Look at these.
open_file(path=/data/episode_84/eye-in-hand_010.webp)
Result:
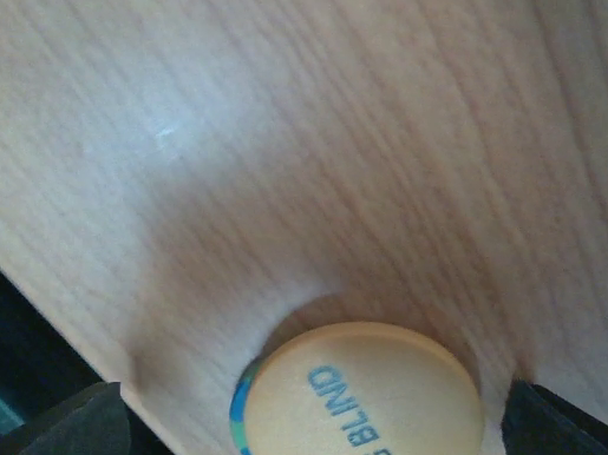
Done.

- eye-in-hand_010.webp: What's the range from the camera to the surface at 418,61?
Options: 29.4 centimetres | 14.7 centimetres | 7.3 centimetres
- 7.3 centimetres
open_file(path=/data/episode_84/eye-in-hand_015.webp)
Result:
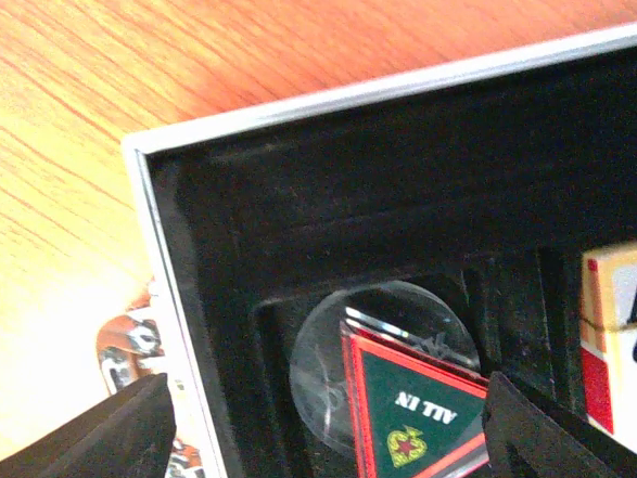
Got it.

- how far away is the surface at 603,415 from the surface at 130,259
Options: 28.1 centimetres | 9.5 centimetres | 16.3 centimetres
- 16.3 centimetres
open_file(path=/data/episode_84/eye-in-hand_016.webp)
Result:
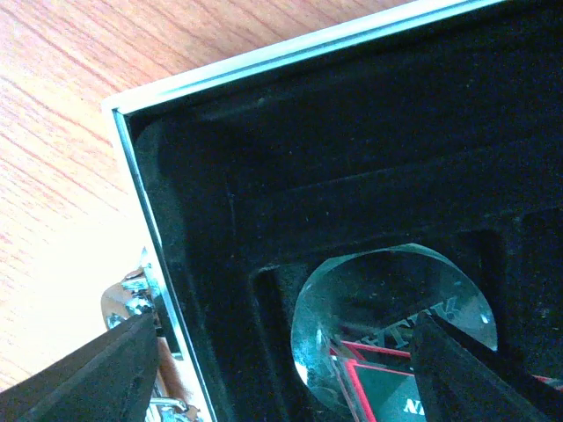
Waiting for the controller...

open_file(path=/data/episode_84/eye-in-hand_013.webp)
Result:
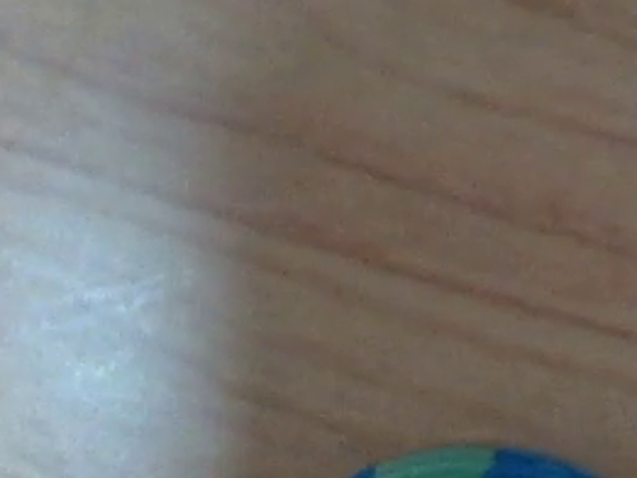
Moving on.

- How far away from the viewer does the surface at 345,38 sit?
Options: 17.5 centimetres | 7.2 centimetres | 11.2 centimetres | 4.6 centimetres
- 7.2 centimetres
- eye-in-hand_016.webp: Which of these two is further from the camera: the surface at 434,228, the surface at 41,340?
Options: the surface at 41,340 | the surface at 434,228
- the surface at 41,340
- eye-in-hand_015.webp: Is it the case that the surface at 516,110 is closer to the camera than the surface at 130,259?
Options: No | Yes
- Yes
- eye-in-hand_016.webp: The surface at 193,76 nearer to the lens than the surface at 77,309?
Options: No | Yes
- Yes
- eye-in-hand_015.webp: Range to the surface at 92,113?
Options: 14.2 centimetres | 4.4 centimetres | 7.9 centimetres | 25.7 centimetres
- 14.2 centimetres
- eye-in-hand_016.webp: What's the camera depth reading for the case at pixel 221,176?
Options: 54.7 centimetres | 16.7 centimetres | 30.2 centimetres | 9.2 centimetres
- 9.2 centimetres
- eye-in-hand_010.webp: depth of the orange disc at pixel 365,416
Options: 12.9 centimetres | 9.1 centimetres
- 9.1 centimetres
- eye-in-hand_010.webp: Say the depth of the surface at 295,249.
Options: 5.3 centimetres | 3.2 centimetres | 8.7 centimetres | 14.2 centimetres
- 8.7 centimetres
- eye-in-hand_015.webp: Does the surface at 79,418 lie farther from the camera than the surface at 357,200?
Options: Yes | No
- No
